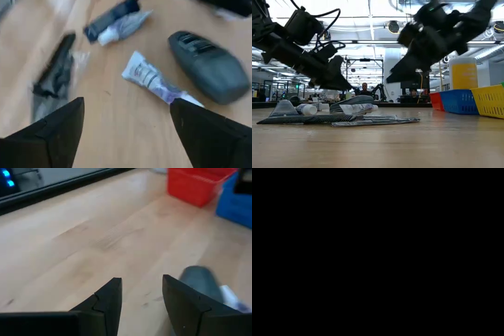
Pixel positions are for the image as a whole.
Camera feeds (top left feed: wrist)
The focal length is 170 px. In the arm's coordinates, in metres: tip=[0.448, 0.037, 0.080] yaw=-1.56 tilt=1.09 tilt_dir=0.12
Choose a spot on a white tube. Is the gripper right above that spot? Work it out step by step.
White tube: at (150, 78)
Spot straight below the gripper: (138, 144)
Offset right in the picture ≈ 0.022 m
Offset up in the picture ≈ 0.060 m
Picture right, in the arm's axes = (cos(yaw), sin(yaw)) = (cos(-1.56), sin(-1.56)) = (0.011, -1.000)
Picture up, in the arm's axes = (-sin(yaw), cos(yaw)) = (1.000, 0.011)
Move = offset right * picture right + offset up * picture up = 0.022 * (0.011, -1.000) + 0.060 * (1.000, 0.011) = (0.060, -0.021) m
New position = tip + move = (0.448, 0.037) + (0.060, -0.021) = (0.508, 0.016) m
Length of the move = sqrt(0.060^2 + (-0.021)^2) = 0.064 m
Lined up (within 0.02 m)? 0.064 >= 0.02, so no
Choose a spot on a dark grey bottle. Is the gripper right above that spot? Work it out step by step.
Dark grey bottle: at (209, 66)
Spot straight below the gripper: (138, 144)
Offset right in the picture ≈ 0.076 m
Offset up in the picture ≈ 0.051 m
Picture right, in the arm's axes = (cos(yaw), sin(yaw)) = (cos(-1.56), sin(-1.56)) = (0.011, -1.000)
Picture up, in the arm's axes = (-sin(yaw), cos(yaw)) = (1.000, 0.011)
Move = offset right * picture right + offset up * picture up = 0.076 * (0.011, -1.000) + 0.051 * (1.000, 0.011) = (0.052, -0.075) m
New position = tip + move = (0.448, 0.037) + (0.052, -0.075) = (0.500, -0.038) m
Length of the move = sqrt(0.052^2 + (-0.075)^2) = 0.091 m
Lined up (within 0.02 m)? 0.091 >= 0.02, so no
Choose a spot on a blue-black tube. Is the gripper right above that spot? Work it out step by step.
Blue-black tube: at (114, 18)
Spot straight below the gripper: (138, 144)
Offset right in the picture ≈ -0.015 m
Offset up in the picture ≈ 0.183 m
Picture right, in the arm's axes = (cos(yaw), sin(yaw)) = (cos(-1.56), sin(-1.56)) = (0.011, -1.000)
Picture up, in the arm's axes = (-sin(yaw), cos(yaw)) = (1.000, 0.011)
Move = offset right * picture right + offset up * picture up = -0.015 * (0.011, -1.000) + 0.183 * (1.000, 0.011) = (0.183, 0.017) m
New position = tip + move = (0.448, 0.037) + (0.183, 0.017) = (0.631, 0.054) m
Length of the move = sqrt(0.183^2 + 0.017^2) = 0.184 m
Lined up (within 0.02 m)? 0.184 >= 0.02, so no
